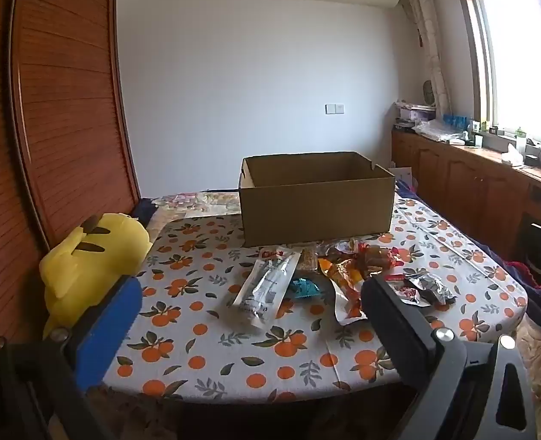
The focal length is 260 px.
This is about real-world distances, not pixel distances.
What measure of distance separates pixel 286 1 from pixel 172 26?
100.0cm

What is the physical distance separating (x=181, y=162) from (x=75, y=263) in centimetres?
180.2

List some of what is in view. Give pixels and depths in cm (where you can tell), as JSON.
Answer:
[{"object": "open cardboard box", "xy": [317, 210], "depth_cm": 48.7}, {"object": "wooden wardrobe", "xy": [19, 111]}, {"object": "clear long packet", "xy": [267, 287]}, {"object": "orange-print tablecloth", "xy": [212, 347], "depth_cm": 29.9}, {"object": "silver foil packet", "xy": [428, 287], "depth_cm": 33.9}, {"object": "yellow plush toy", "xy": [92, 261], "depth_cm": 56.2}]

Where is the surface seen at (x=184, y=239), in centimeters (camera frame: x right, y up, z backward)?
(-18.7, -4.5, -55.2)

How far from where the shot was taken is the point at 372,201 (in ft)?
1.601

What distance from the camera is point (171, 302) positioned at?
1.229 ft

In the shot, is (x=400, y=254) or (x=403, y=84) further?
(x=403, y=84)

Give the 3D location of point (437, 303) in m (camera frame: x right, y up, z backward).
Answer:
(0.251, -0.128, -0.322)

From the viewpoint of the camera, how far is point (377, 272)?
0.393 meters

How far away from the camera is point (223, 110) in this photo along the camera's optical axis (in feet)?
6.676

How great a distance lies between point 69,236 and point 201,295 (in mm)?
481

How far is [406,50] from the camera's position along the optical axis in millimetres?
1899

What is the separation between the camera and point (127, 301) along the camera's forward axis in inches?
3.60

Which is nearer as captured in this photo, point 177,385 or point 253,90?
point 177,385

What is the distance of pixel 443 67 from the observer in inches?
63.86

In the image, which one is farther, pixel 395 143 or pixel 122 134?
pixel 395 143

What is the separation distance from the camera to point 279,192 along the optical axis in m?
0.464

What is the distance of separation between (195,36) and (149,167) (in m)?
1.234
